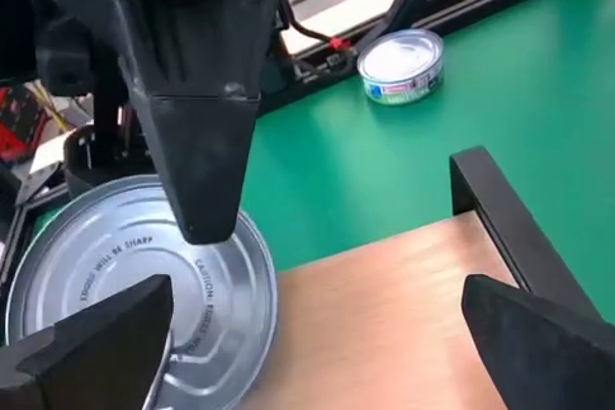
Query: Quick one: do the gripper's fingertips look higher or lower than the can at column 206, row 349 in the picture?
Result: higher
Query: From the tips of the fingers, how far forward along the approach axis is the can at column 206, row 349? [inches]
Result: ~0.8 in
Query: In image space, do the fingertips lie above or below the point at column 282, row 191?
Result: below
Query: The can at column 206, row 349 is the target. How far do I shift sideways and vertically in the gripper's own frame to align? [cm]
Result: 3.6 cm to the left, 3.4 cm down
